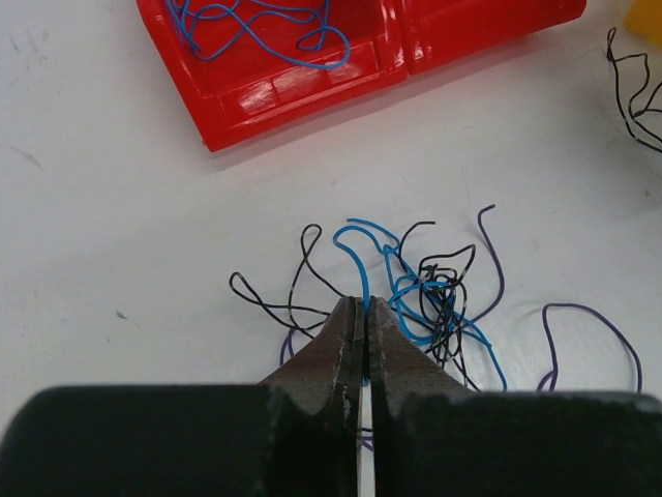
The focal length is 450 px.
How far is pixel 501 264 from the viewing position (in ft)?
0.792

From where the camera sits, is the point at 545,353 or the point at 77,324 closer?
the point at 545,353

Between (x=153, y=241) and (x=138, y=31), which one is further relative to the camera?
(x=138, y=31)

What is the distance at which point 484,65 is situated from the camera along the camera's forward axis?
11.29 inches

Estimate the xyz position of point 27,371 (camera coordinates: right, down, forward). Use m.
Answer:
(-0.157, 0.064, 0.241)

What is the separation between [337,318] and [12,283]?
0.737 feet

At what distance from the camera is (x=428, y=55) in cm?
25.1

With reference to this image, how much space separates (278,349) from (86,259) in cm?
12.1

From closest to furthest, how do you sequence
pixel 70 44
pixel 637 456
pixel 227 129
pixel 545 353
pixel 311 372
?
pixel 637 456 → pixel 311 372 → pixel 545 353 → pixel 227 129 → pixel 70 44

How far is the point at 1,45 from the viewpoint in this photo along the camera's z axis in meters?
0.319

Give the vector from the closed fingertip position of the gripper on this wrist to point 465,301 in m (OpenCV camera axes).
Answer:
(0.062, 0.008, 0.087)

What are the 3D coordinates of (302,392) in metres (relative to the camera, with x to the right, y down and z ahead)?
(-0.005, 0.024, 0.073)

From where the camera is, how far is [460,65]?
0.944ft

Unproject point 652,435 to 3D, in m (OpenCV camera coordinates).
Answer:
(0.022, 0.013, 0.029)

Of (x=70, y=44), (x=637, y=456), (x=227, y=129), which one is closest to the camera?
(x=637, y=456)

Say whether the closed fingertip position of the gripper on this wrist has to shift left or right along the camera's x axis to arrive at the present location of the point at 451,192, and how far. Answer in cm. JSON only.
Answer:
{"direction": "right", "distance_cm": 6.0}

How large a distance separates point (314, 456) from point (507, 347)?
7.99 inches

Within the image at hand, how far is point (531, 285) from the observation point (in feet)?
0.775

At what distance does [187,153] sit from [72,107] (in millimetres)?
85

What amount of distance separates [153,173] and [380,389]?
0.242 m

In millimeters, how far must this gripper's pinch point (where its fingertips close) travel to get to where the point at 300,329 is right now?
95

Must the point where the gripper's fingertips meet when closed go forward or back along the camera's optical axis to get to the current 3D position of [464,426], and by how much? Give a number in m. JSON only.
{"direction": "back", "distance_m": 0.118}

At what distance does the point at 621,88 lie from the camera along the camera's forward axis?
27.4 cm

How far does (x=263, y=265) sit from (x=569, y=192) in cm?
18.4

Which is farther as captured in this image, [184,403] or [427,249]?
[427,249]

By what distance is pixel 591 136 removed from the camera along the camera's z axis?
0.264m

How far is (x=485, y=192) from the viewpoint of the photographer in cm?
25.7
